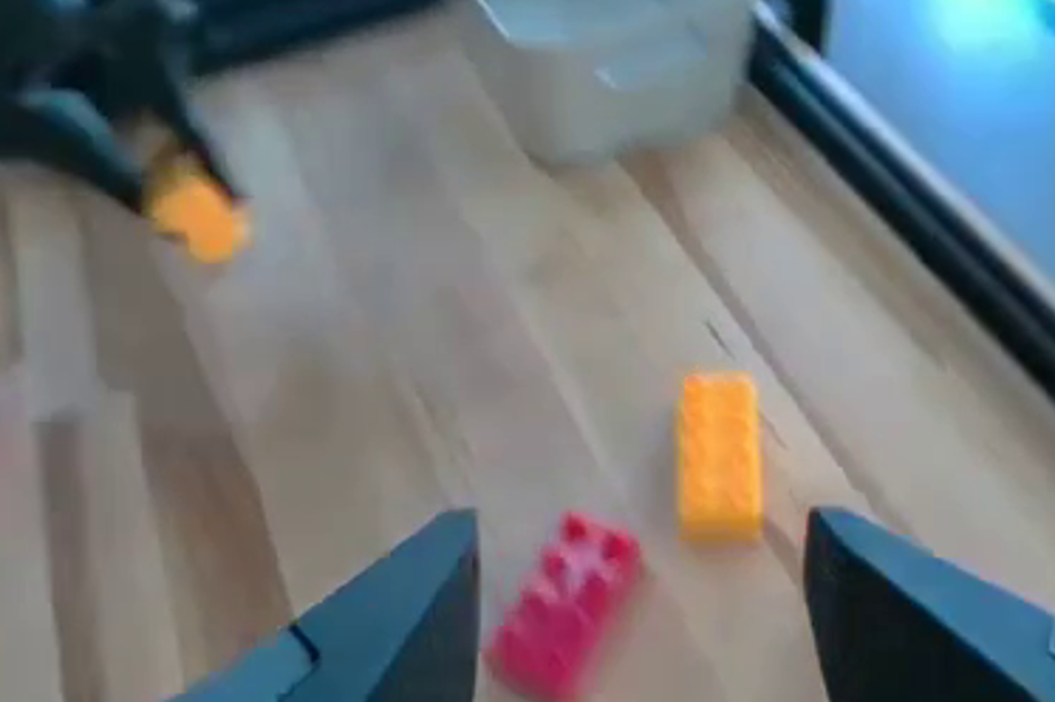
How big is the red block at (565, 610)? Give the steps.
Real size ≈ 6.6 cm
Opposite edges: (521, 691), (611, 528)
Size in the image = √((611 - 521)² + (691 - 528)²) = 186 px
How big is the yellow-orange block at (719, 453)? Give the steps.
Real size ≈ 7.1 cm
Opposite edges: (719, 372), (719, 544)
Size in the image = 544 - 372 = 172 px
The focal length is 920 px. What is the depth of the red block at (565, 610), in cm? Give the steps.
Distance = focal length × real size / size in the image = 920 × 6.6 / 186 = 32.6 cm
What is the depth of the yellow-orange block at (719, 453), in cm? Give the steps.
Distance = focal length × real size / size in the image = 920 × 7.1 / 172 = 38.0 cm
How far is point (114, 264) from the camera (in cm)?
46.6
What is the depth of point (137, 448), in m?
0.399
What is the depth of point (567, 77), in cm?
43.6
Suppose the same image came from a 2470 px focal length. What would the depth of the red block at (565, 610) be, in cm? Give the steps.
Distance = focal length × real size / size in the image = 2470 × 6.6 / 186 = 87.6 cm
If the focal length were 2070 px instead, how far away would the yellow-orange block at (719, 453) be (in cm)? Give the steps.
Distance = focal length × real size / size in the image = 2070 × 7.1 / 172 = 85.4 cm
